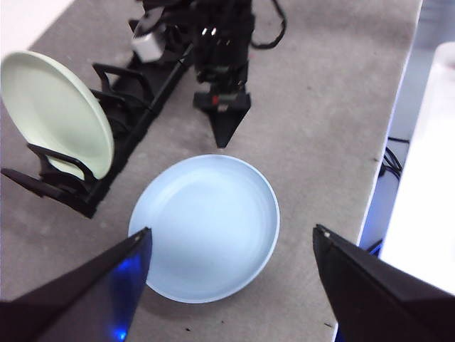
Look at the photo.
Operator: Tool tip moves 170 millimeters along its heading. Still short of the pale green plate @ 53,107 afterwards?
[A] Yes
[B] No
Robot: [A] Yes
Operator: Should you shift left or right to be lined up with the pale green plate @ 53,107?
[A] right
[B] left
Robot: [B] left
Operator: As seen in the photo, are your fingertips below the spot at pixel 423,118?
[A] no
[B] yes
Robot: [B] yes
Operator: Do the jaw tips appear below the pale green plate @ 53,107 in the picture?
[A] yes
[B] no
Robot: [A] yes
